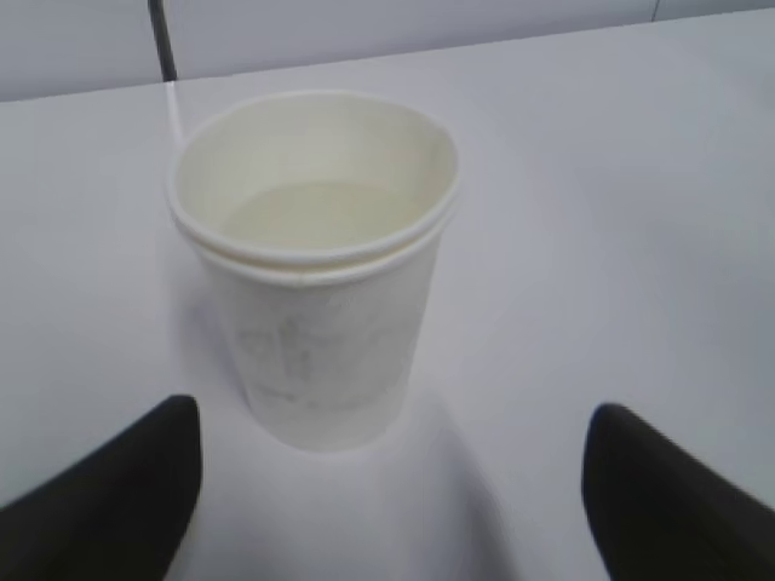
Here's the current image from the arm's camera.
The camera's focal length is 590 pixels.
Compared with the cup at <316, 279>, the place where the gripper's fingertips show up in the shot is lower.
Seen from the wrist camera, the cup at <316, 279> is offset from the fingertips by 0.016 m to the left.
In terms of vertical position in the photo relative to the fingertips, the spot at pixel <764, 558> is further down.
